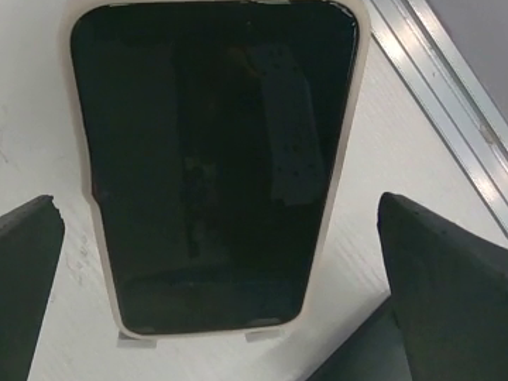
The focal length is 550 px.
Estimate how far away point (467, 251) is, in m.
0.10
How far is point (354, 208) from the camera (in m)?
0.30
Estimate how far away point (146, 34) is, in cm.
12.9
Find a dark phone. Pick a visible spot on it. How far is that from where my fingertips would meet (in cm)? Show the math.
Where the fingertips would meet: at (219, 206), depth ≈ 14.9 cm
Dark phone: at (215, 102), depth ≈ 14.4 cm
Forward = object depth − fingertip depth = 14.4 − 14.9 = -0.5 cm
Right of the fingertips ≈ -0.1 cm
Down from the fingertips ≈ -2.8 cm
Total distance = √(forward² + right² + down²) = √((-0.5)² + (-0.1)² + (-2.8)²) = 2.8 cm
